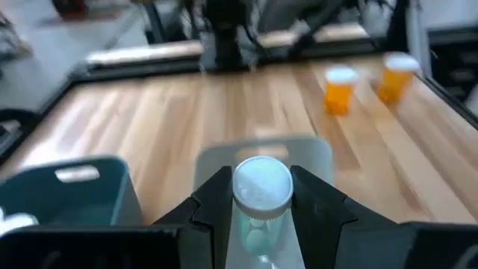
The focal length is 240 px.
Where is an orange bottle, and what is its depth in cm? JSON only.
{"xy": [340, 75], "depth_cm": 37.1}
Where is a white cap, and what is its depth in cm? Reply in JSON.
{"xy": [263, 189], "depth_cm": 9.4}
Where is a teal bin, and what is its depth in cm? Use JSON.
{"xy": [77, 193], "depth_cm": 28.9}
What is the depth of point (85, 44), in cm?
324.2
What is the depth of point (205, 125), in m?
0.418
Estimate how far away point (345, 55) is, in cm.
53.9
